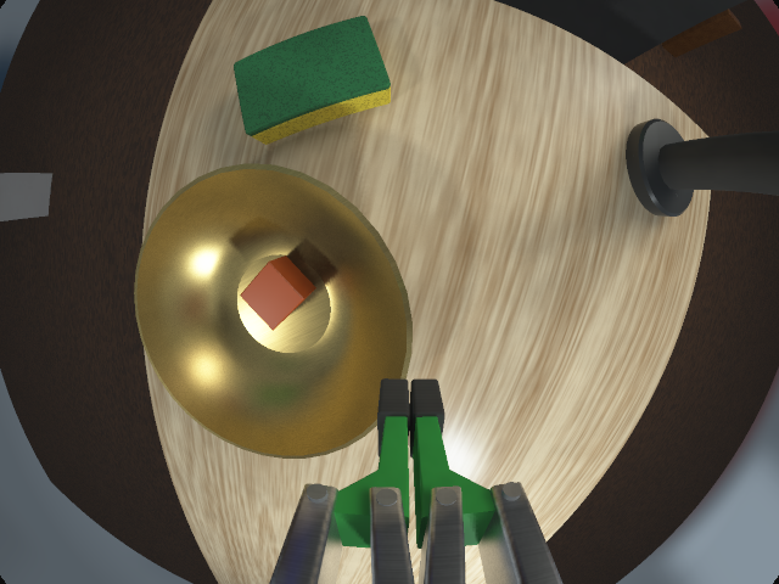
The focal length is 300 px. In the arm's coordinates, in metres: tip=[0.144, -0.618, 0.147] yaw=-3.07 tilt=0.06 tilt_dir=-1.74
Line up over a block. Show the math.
Block: at (276, 291)
Going straight down, the gripper lands at: (404, 345)
Gap right in the image ≈ -0.078 m
Gap up in the image ≈ 0.023 m
Image right, in the arm's axes = (cos(yaw), sin(yaw)) = (cos(-3.07), sin(-3.07)) = (-0.997, -0.072)
Image up, in the arm's axes = (-sin(yaw), cos(yaw)) = (0.072, -0.997)
Move = gap right × image right + gap up × image up = -0.078 × (-0.997, -0.072) + 0.023 × (0.072, -0.997) = (0.079, -0.017) m
New position = tip + move = (0.144, -0.618) + (0.079, -0.017) = (0.223, -0.635) m
Distance to move = √(0.079² + (-0.017)²) = 0.081 m
Lined up already (within 0.02 m)? 0.081 ≥ 0.02, so no
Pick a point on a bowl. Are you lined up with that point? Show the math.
Bowl: at (233, 351)
Going straight down, the gripper lands at: (404, 345)
Gap right in the image ≈ -0.133 m
Gap up in the image ≈ -0.033 m
Image right, in the arm's axes = (cos(yaw), sin(yaw)) = (cos(-3.07), sin(-3.07)) = (-0.997, -0.072)
Image up, in the arm's axes = (-sin(yaw), cos(yaw)) = (0.072, -0.997)
Move = gap right × image right + gap up × image up = -0.133 × (-0.997, -0.072) + (-0.033) × (0.072, -0.997) = (0.130, 0.042) m
New position = tip + move = (0.144, -0.618) + (0.130, 0.042) = (0.274, -0.576) m
Distance to move = √(0.130² + 0.042²) = 0.137 m
Lined up (within 0.02 m)? 0.137 ≥ 0.02, so no
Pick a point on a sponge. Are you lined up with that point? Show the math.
Sponge: at (310, 79)
Going straight down, the gripper lands at: (404, 345)
Gap right in the image ≈ -0.059 m
Gap up in the image ≈ 0.157 m
Image right, in the arm's axes = (cos(yaw), sin(yaw)) = (cos(-3.07), sin(-3.07)) = (-0.997, -0.072)
Image up, in the arm's axes = (-sin(yaw), cos(yaw)) = (0.072, -0.997)
Move = gap right × image right + gap up × image up = -0.059 × (-0.997, -0.072) + 0.157 × (0.072, -0.997) = (0.070, -0.152) m
New position = tip + move = (0.144, -0.618) + (0.070, -0.152) = (0.214, -0.770) m
Distance to move = √(0.070² + (-0.152)²) = 0.167 m
Lined up (within 0.02 m)? 0.167 ≥ 0.02, so no
